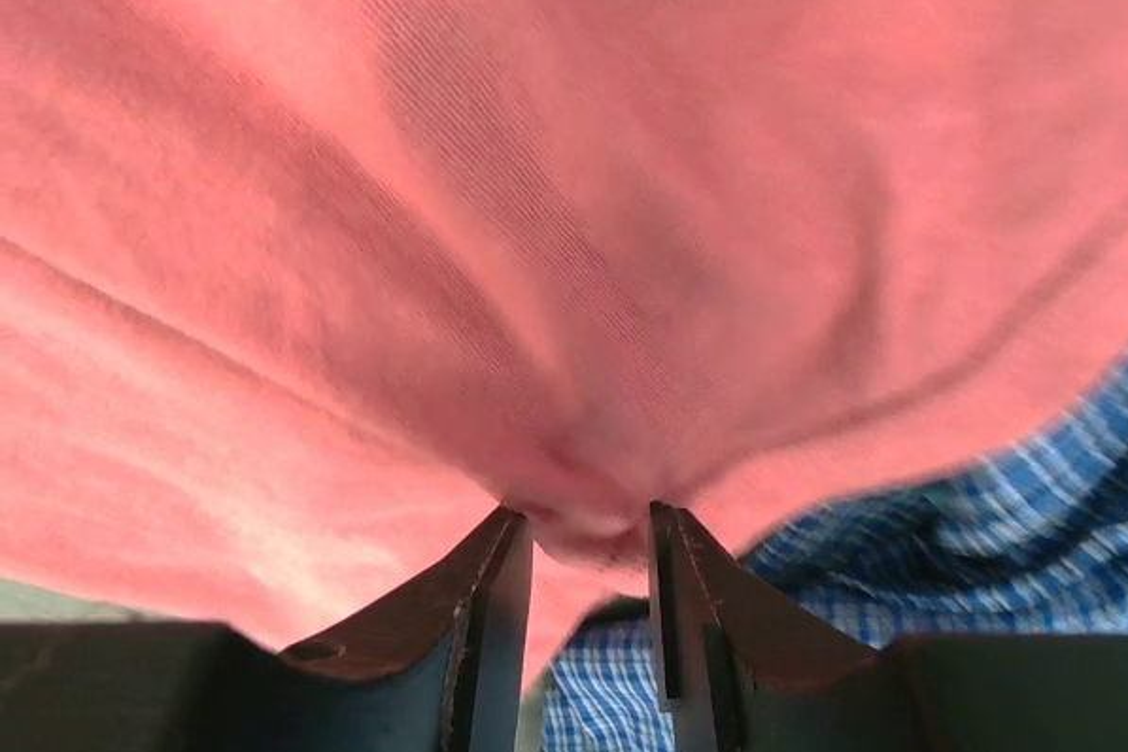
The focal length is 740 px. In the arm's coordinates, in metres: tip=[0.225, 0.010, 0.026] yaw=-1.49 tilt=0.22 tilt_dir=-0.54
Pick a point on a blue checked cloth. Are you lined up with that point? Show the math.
Blue checked cloth: pixel (1072, 531)
Spot straight below the gripper: (593, 521)
Gap right in the picture: about 0.087 m
Gap up in the picture: about 0.008 m
Picture right, in the arm's axes = (cos(yaw), sin(yaw)) = (cos(-1.49), sin(-1.49)) = (0.081, -0.997)
Picture up, in the arm's axes = (-sin(yaw), cos(yaw)) = (0.997, 0.081)
Move = gap right * picture right + gap up * picture up = 0.087 * (0.081, -0.997) + 0.008 * (0.997, 0.081) = (0.015, -0.086) m
Target = tip + move = (0.225, 0.010) + (0.015, -0.086) = (0.240, -0.076) m
Length of the move = sqrt(0.015^2 + (-0.086)^2) = 0.087 m
Lined up (within 0.02 m)? 0.087 >= 0.02, so no
